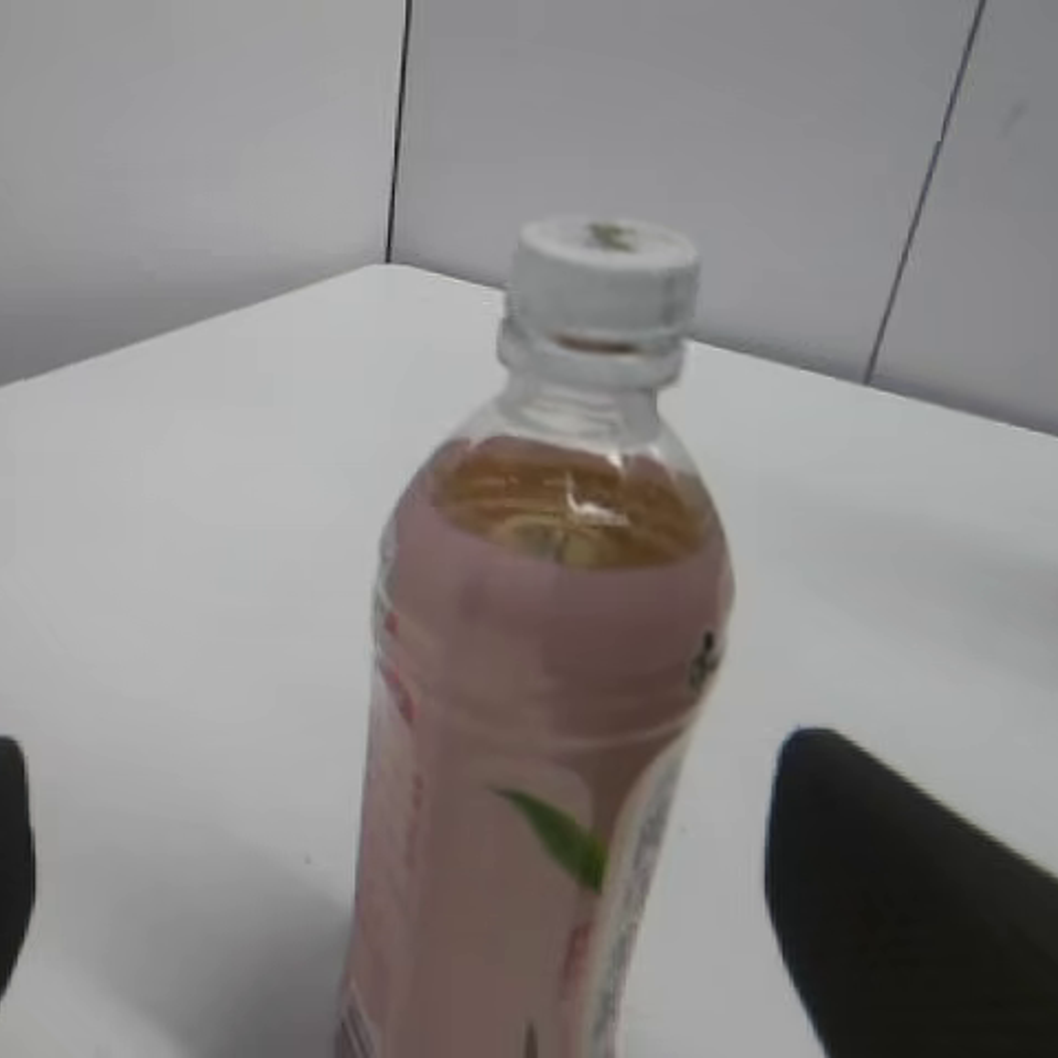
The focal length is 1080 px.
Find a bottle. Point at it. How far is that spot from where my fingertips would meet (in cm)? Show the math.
Where the fingertips would meet: pixel (401, 813), depth ≈ 12.0 cm
Bottle: pixel (543, 730), depth ≈ 17.7 cm
Ahead = object depth − fingertip depth = 17.7 − 12.0 = 5.7 cm
Right of the fingertips ≈ 2.4 cm
Down from the fingertips ≈ 0.3 cm
Straight-line distance = √(ahead² + right² + down²) = √(5.7² + 2.4² + 0.3²) = 6.2 cm
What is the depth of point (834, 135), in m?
0.681
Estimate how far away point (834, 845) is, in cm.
10.4
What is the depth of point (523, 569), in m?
0.170
